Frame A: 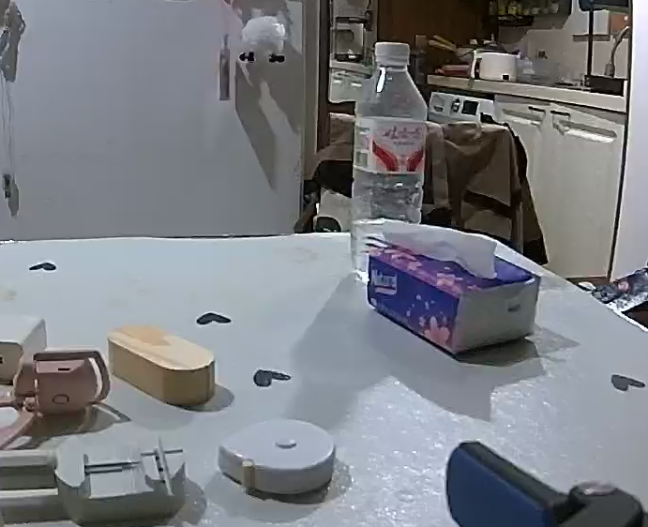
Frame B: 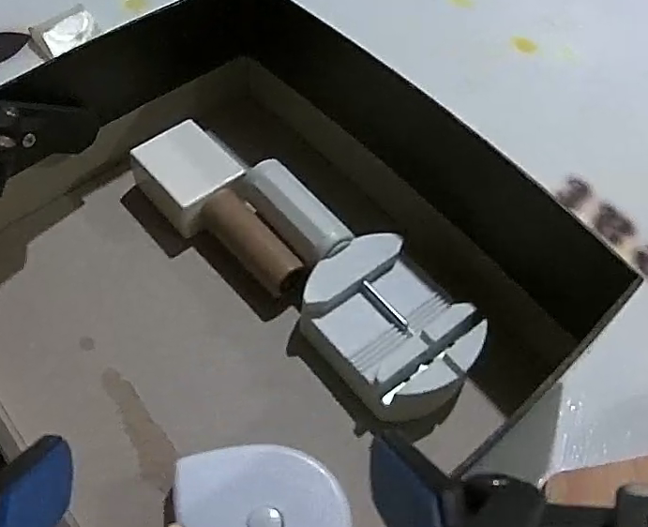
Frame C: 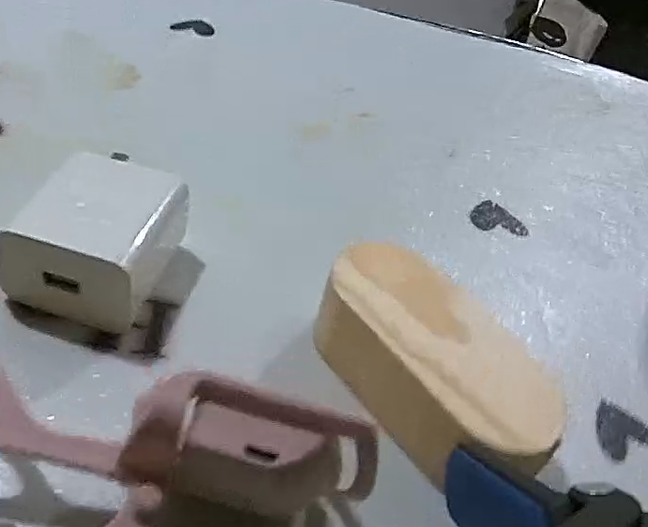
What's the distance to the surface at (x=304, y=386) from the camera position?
Around 20.2 centimetres.

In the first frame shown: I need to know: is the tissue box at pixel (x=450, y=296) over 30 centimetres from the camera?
Yes.

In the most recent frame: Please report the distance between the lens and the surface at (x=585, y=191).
Around 34.1 centimetres.

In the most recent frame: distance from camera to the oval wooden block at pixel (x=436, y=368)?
Around 18.4 centimetres.

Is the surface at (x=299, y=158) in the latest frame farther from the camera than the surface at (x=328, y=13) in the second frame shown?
No.

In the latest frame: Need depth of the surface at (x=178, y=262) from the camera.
Around 23.4 centimetres.

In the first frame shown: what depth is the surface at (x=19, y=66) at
Around 121.3 centimetres.

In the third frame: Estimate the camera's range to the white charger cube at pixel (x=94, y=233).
Around 19.5 centimetres.

